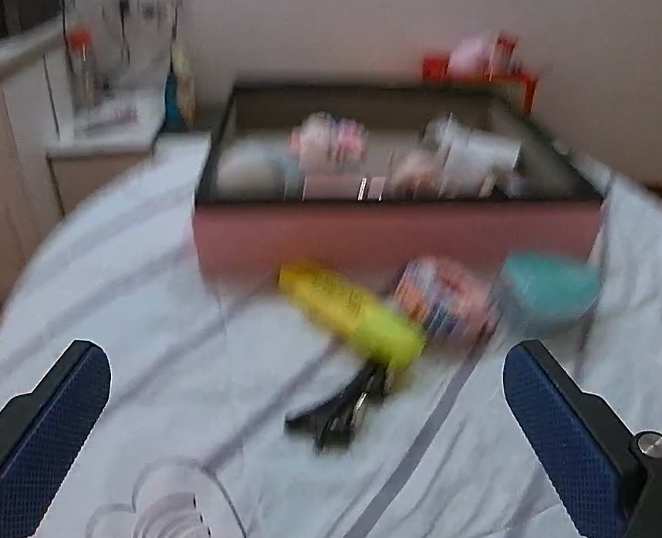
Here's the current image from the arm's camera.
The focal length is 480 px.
How far off is the spot at x=455, y=23 from whoever took this picture? 1.34 meters or so.
Quick one: depth of the spot at x=635, y=25? Approximately 1.38 meters.
Is the spot at x=286, y=255 or the spot at x=196, y=434 the nearer one? The spot at x=196, y=434 is in front.
The spot at x=211, y=307 from the spot at x=286, y=255, distance? I get 0.06 meters.
